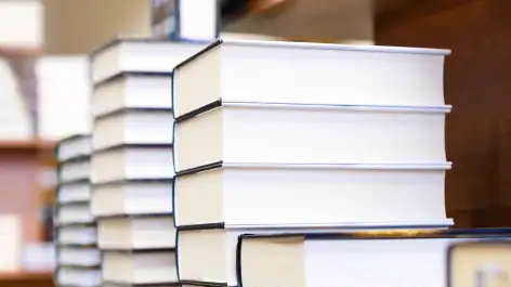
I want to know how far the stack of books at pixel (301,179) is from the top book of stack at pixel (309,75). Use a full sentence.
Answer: The estimated distance from the top book of stack at pixel (309,75) to the stack of books at pixel (301,179) is 8 cm.
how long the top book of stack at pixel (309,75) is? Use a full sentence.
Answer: A ruler laid along the top book of stack at pixel (309,75) would read about 22 cm.
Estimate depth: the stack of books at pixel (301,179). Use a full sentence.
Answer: The z-distance from the camera to the stack of books at pixel (301,179) is 120 cm.
